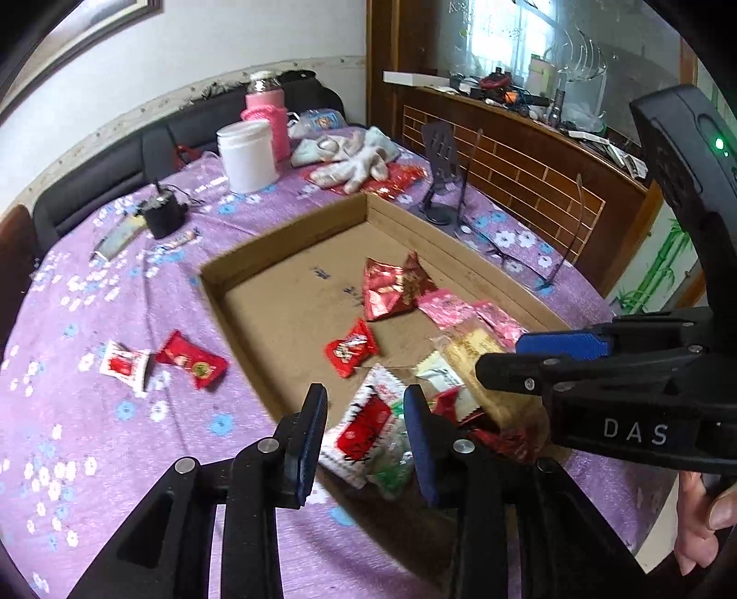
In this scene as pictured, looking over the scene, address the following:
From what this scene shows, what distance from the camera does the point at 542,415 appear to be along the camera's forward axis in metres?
0.149

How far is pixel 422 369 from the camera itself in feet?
0.652

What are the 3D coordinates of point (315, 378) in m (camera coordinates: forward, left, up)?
(0.202, 0.036, -0.045)

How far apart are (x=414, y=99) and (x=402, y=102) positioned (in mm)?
117

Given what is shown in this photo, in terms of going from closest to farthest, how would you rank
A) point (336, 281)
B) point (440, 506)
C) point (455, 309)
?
point (440, 506)
point (455, 309)
point (336, 281)

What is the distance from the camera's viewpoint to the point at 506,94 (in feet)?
2.127

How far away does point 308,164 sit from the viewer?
1.430 feet

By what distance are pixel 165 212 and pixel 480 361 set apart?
41.4 centimetres

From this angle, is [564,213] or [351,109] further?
[351,109]

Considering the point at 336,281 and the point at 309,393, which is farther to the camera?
the point at 336,281

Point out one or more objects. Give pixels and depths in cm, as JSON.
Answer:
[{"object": "red-and-white packet", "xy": [363, 428], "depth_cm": 15.6}]

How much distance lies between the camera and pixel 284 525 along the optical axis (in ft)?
0.451

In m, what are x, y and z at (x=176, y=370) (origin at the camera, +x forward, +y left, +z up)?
(0.203, 0.163, -0.046)

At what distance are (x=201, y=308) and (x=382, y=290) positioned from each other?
171mm

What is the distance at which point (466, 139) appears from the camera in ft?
2.712

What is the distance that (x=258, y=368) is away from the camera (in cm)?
20.4

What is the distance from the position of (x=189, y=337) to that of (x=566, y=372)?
0.885ft

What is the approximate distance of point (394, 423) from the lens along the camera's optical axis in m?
0.163
